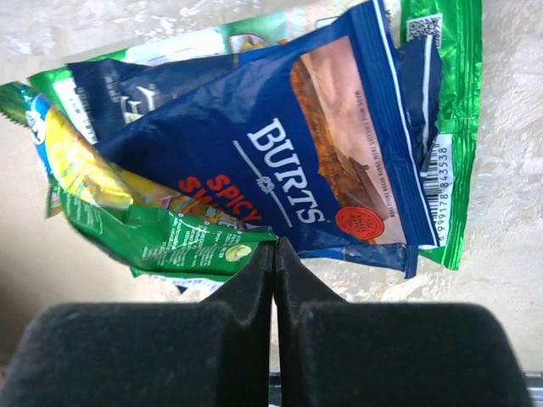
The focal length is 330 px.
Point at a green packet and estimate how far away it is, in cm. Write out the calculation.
Location: (165, 243)
Endpoints: (147, 274), (162, 209)
Span in pixels = sqrt((162 - 147)**2 + (274 - 209)**2) = 67 px
Physical span ~ 3.1 cm
Depth = focal length * physical span / span in pixels = 330 * 3.1 / 67 = 15.3 cm
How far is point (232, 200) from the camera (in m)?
0.204
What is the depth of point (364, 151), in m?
0.177
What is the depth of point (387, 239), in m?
0.199
